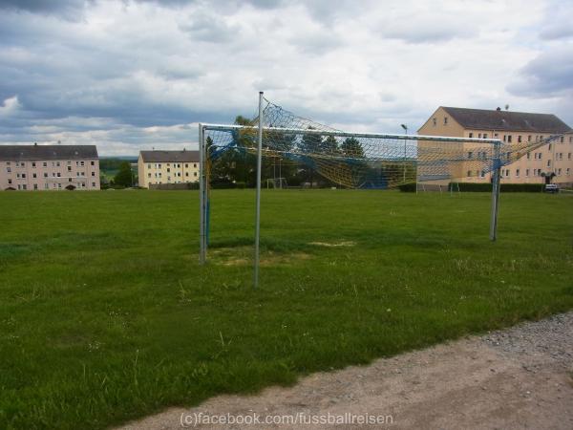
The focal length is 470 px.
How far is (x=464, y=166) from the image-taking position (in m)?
13.9

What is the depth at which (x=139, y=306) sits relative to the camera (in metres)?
6.79

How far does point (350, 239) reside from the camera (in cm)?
1393

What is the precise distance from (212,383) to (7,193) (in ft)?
182

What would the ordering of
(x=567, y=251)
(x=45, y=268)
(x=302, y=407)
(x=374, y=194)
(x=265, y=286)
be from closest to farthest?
(x=302, y=407), (x=265, y=286), (x=45, y=268), (x=567, y=251), (x=374, y=194)

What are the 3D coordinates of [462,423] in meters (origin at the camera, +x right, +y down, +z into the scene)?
(1.41, 1.67, 3.77)

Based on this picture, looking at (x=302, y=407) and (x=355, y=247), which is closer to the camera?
(x=302, y=407)

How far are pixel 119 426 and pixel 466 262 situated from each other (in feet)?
26.7

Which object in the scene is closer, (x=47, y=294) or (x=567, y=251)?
(x=47, y=294)

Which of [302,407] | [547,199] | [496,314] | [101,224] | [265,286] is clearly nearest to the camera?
[302,407]

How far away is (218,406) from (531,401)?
2.74 meters

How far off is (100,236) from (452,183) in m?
46.2

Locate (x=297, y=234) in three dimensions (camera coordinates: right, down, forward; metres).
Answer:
(0.35, 0.62, 14.80)

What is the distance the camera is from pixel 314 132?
9.15 meters

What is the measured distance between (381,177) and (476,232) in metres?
6.32

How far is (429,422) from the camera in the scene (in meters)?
3.77

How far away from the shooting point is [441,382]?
4.47 meters

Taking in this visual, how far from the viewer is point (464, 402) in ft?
13.4

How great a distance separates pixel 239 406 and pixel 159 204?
27.4m

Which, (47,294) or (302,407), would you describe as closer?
(302,407)

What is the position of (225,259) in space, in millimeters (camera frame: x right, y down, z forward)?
(-1352, 990, 10469)

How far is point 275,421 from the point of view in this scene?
149 inches

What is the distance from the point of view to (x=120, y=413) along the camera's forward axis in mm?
3838
